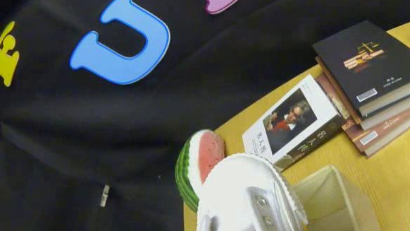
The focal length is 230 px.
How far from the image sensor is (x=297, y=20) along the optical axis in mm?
631

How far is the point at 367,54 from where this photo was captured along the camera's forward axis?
36.0cm

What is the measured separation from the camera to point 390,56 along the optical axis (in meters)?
0.314

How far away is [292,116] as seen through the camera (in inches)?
18.78

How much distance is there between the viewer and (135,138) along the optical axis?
90.3 centimetres

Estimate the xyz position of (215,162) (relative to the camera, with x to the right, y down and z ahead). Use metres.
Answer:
(0.026, 0.143, 0.613)

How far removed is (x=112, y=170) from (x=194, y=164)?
0.582 m

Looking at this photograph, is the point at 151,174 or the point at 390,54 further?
the point at 151,174

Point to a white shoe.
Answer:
(254, 223)

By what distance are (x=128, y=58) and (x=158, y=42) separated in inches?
4.35

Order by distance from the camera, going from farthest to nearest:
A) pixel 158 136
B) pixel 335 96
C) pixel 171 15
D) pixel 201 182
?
pixel 158 136
pixel 171 15
pixel 201 182
pixel 335 96

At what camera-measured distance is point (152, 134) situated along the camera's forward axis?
0.901 m

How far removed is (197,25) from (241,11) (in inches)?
5.20

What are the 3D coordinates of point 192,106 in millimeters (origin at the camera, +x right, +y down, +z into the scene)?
(-46, -38, 837)

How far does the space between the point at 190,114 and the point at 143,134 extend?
20.8 cm

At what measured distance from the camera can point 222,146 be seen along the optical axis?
0.697m

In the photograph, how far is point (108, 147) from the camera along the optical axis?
0.913 metres

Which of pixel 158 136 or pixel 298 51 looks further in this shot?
pixel 158 136
